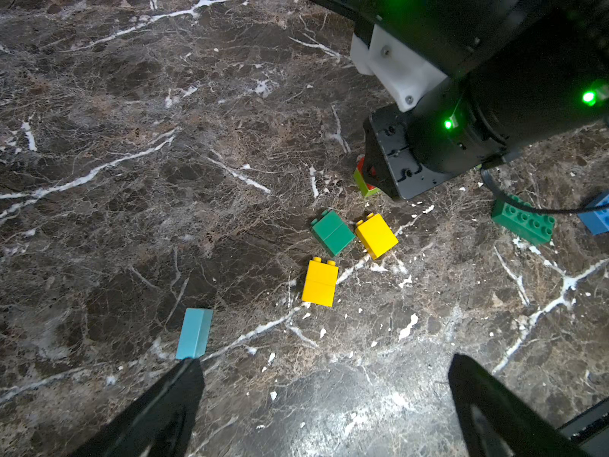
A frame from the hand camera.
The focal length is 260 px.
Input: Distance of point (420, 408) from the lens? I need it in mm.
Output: 252
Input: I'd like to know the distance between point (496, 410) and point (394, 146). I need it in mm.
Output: 153
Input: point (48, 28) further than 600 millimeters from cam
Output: nope
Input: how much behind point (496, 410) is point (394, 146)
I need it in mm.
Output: 112
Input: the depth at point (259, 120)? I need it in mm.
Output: 330
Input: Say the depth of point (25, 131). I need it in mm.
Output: 308
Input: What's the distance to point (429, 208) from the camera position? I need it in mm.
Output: 311
